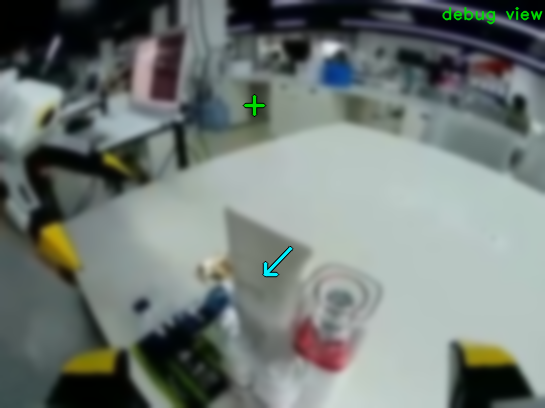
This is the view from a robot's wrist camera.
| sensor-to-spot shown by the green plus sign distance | 382.3 centimeters |
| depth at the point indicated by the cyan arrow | 15.2 centimeters |
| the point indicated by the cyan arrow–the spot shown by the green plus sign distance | 395.7 centimeters |
